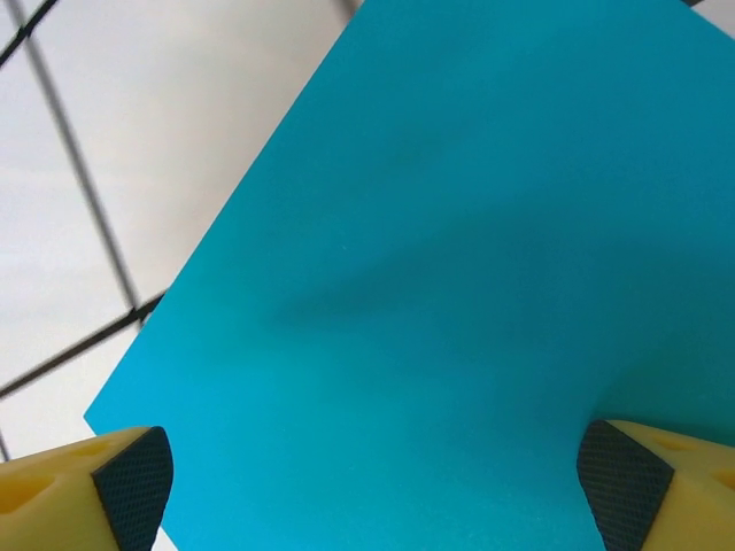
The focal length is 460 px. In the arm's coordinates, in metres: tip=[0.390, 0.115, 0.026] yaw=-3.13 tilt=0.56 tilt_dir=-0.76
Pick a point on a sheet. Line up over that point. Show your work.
Sheet: at (436, 230)
Spot straight below the gripper: (404, 419)
Gap right in the image ≈ 0.009 m
Gap up in the image ≈ 0.045 m
Image right, in the arm's axes = (cos(yaw), sin(yaw)) = (cos(-3.13), sin(-3.13)) = (-1.000, -0.012)
Image up, in the arm's axes = (-sin(yaw), cos(yaw)) = (0.012, -1.000)
Move = gap right × image right + gap up × image up = 0.009 × (-1.000, -0.012) + 0.045 × (0.012, -1.000) = (-0.008, -0.045) m
New position = tip + move = (0.390, 0.115) + (-0.008, -0.045) = (0.382, 0.070) m
Distance to move = √((-0.008)² + (-0.045)²) = 0.046 m
Lined up before moving (within 0.02 m)? 0.046 ≥ 0.02, so no
